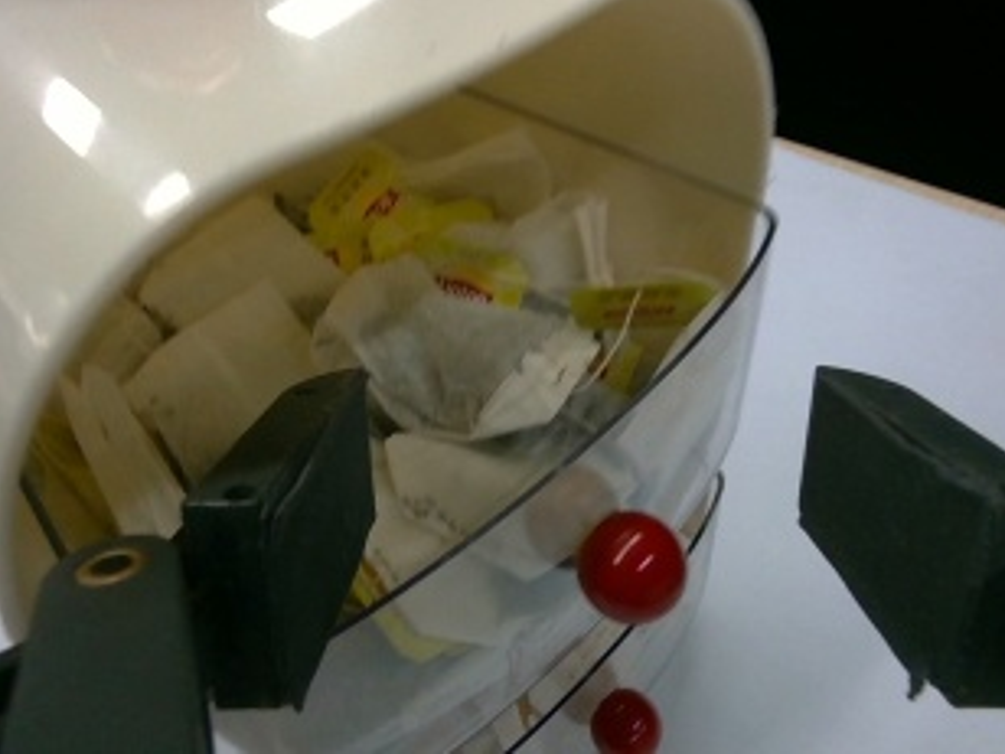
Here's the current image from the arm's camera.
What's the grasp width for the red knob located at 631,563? about 0.016 m
